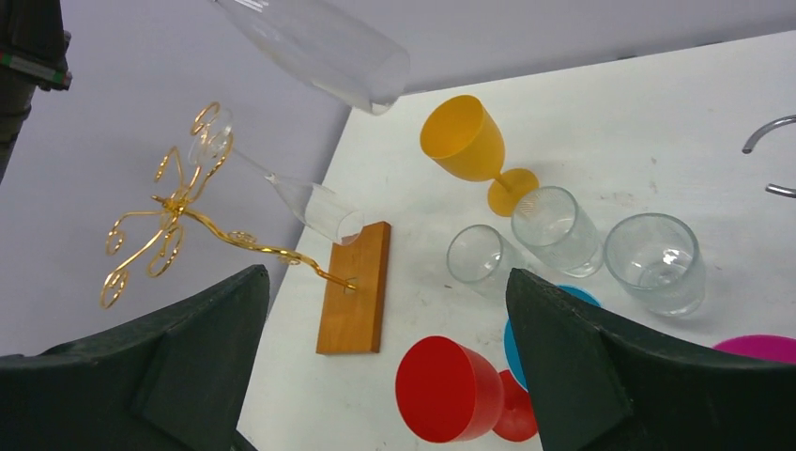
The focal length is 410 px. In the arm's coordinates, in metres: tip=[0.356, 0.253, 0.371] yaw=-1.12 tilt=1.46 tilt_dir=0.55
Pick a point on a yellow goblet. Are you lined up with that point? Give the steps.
Yellow goblet: pixel (454, 126)
Where the gripper would land if it went straight down: (626, 396)
Gap right in the image ≈ -0.077 m
Gap up in the image ≈ 0.289 m
Image right, in the arm's axes = (cos(yaw), sin(yaw)) = (cos(-1.12), sin(-1.12)) = (0.436, -0.900)
Image up, in the arm's axes = (-sin(yaw), cos(yaw)) = (0.900, 0.436)
Move = gap right · image right + gap up · image up = -0.077 · (0.436, -0.900) + 0.289 · (0.900, 0.436) = (0.227, 0.195) m
New position = tip + move = (0.356, 0.253) + (0.227, 0.195) = (0.583, 0.448) m
Distance to move = √(0.227² + 0.195²) = 0.299 m
Lined up (within 0.02 m)? 0.299 ≥ 0.02, so no
